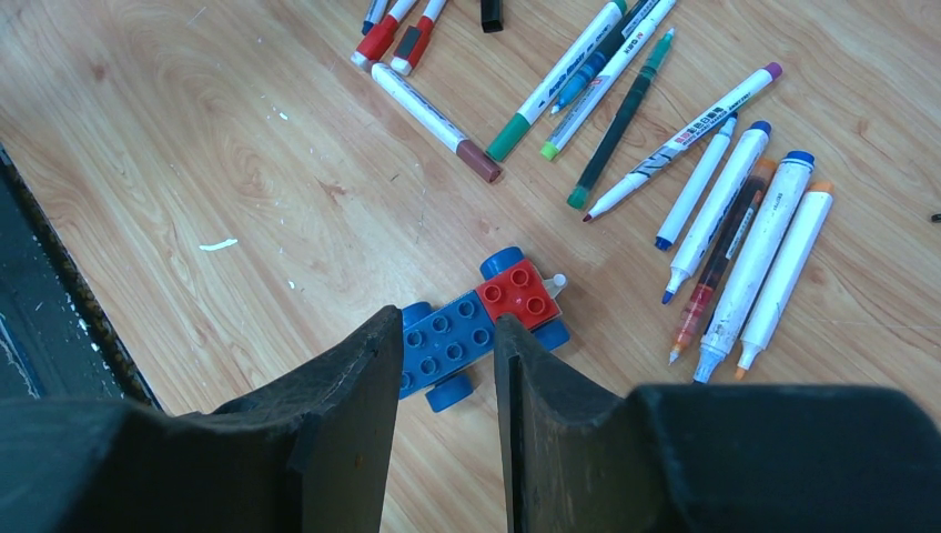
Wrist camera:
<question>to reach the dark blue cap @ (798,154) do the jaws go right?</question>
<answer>Yes.</answer>
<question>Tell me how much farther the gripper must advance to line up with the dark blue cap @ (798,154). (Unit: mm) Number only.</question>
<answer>120</answer>
